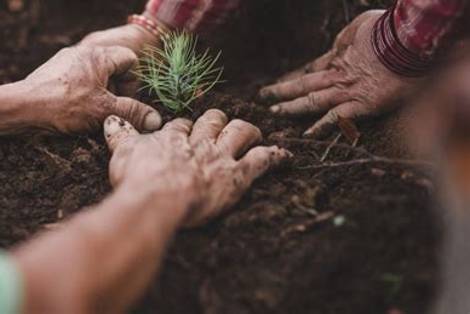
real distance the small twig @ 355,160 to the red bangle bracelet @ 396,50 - 11.5 cm
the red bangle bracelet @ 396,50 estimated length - 6.4 cm
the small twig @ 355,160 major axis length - 14.4 cm
